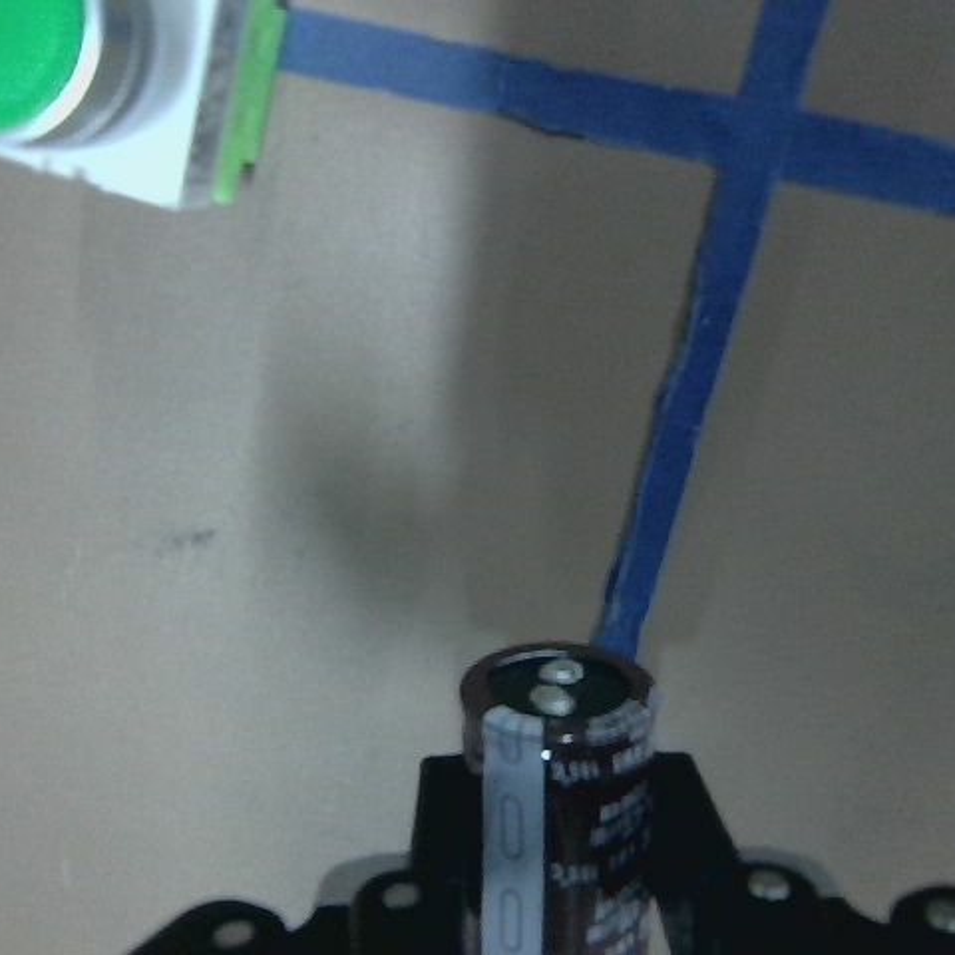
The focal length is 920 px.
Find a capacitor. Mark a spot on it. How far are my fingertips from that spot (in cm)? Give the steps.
Where the fingertips would meet: pixel (554, 811), depth ≈ 16.0 cm
Capacitor: pixel (560, 715), depth ≈ 12.7 cm
Forward = object depth − fingertip depth = 12.7 − 16.0 = -3.3 cm
Right of the fingertips ≈ -0.2 cm
Down from the fingertips ≈ -2.5 cm
Straight-line distance = √(forward² + right² + down²) = √((-3.3)² + (-0.2)² + (-2.5)²) = 4.1 cm
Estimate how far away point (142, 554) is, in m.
0.182
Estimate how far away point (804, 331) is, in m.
0.161
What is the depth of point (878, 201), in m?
0.153
